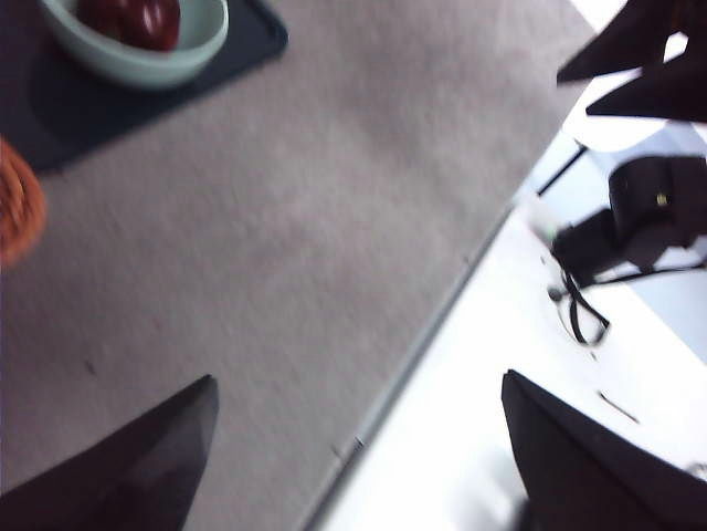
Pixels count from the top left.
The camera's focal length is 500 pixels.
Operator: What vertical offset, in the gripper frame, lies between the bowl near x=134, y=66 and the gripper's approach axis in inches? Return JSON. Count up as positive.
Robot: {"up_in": 3.0}
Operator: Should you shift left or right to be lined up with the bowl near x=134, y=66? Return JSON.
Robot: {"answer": "left"}
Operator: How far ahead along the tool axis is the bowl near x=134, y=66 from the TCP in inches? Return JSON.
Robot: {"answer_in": 9.4}
